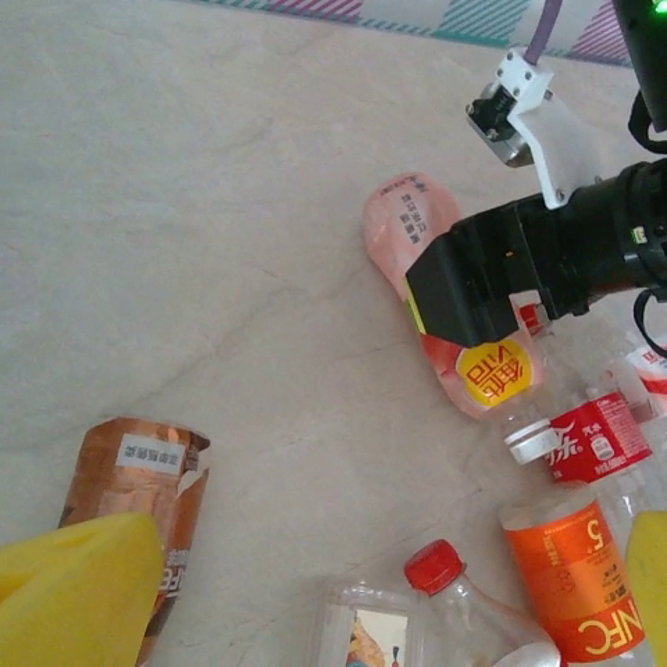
Question: The gripper must shift which way to line up with the brown-labelled bottle at [135, 481], left or right?
Answer: Left, I think.

Question: The gripper must shift which way to line up with the red-capped bottle at [439, 566], left or right?
Answer: Right, I think.

Question: The gripper must shift which way to line up with the orange NFC bottle at [578, 591], left or right?
Answer: Right, I think.

Question: The gripper must shift which way to line up with the white-capped red-labelled bottle at [587, 438], left or right?
Answer: Right, I think.

Question: What is the depth value of the brown-labelled bottle at [135, 481]?
Answer: Around 9.3 inches.

